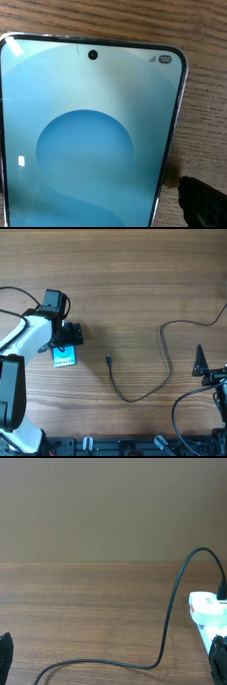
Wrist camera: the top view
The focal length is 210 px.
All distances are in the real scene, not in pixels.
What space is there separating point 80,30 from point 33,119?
0.041m

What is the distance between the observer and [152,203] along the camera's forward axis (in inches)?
4.12

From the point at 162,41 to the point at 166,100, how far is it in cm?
2.4

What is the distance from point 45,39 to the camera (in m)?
0.075

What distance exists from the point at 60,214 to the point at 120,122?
0.056 m

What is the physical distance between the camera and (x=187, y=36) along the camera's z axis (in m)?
0.085

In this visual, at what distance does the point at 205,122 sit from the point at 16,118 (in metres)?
0.084

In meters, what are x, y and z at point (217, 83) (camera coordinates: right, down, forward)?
(0.044, -0.013, 0.093)

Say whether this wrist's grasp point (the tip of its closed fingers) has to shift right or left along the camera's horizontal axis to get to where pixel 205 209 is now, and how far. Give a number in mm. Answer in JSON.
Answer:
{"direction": "right", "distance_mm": 49}

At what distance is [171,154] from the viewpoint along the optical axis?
10.0 cm

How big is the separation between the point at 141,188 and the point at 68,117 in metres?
0.050

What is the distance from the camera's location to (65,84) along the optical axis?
7.9 centimetres

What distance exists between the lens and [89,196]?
97 millimetres

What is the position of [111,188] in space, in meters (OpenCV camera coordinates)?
(-0.001, 0.036, 0.098)

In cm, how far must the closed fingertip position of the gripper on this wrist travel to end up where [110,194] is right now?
1.3

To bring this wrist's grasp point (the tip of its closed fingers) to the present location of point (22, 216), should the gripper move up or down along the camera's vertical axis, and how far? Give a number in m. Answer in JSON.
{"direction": "down", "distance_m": 0.017}

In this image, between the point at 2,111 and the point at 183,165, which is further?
the point at 183,165

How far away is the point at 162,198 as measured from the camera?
0.353 feet

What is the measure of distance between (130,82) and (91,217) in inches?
2.74

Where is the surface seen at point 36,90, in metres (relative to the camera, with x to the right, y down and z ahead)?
(-0.031, -0.009, 0.079)

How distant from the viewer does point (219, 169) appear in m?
0.107

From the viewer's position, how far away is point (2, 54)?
2.88 inches

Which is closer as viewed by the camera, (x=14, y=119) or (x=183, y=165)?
(x=14, y=119)

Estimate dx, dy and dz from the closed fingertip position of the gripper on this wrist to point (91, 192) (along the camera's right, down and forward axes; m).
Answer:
(0.002, 0.004, 0.003)
